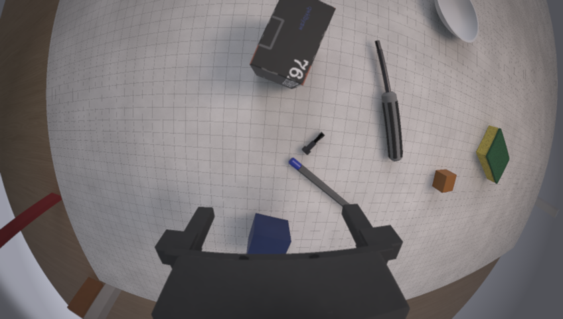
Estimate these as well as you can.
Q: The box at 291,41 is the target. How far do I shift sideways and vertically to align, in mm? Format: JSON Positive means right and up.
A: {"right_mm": 9, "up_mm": 120}
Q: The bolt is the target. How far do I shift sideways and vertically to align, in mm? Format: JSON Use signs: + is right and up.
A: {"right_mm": 36, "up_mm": 35}
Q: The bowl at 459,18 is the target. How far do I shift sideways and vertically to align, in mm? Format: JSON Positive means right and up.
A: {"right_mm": 262, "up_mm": 227}
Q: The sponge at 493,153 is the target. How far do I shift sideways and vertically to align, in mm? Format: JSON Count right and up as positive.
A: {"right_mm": 349, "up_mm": 29}
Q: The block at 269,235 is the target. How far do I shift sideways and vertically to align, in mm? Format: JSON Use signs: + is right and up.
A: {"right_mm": -9, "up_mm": -52}
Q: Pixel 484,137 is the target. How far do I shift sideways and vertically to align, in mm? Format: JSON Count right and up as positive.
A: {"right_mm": 346, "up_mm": 51}
